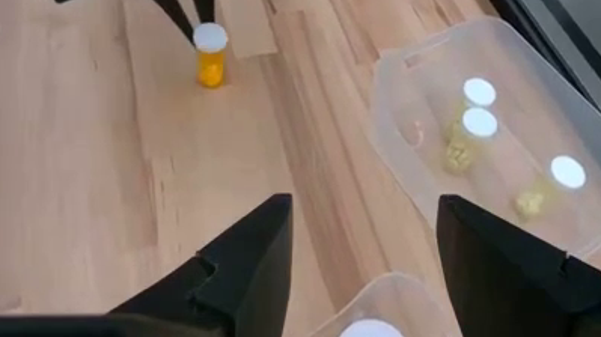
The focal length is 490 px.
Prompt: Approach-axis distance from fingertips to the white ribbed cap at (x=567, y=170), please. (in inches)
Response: 9

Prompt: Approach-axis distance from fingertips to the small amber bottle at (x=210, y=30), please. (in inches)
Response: 12

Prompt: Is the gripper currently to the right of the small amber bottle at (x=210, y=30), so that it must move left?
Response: yes

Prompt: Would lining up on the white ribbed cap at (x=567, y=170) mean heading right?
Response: yes

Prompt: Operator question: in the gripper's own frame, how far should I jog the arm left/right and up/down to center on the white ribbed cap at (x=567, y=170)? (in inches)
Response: 6 right / 4 down

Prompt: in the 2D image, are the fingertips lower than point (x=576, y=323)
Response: no

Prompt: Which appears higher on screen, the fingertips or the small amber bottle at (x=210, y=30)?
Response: the small amber bottle at (x=210, y=30)

